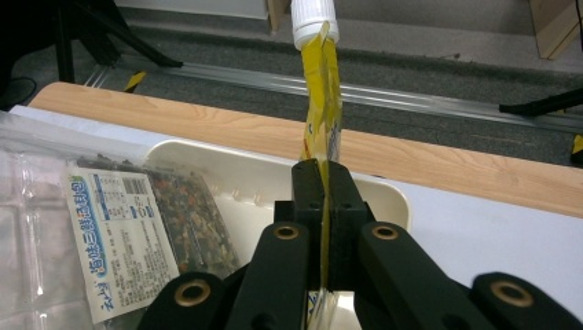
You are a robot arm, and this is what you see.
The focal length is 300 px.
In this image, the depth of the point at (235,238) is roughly 31.5cm.
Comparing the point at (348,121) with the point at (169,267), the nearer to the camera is the point at (169,267).
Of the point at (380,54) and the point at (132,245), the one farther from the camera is the point at (380,54).
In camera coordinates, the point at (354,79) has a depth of 123.6cm.
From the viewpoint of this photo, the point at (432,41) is 129.0cm away.
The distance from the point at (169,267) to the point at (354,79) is 117.2cm.
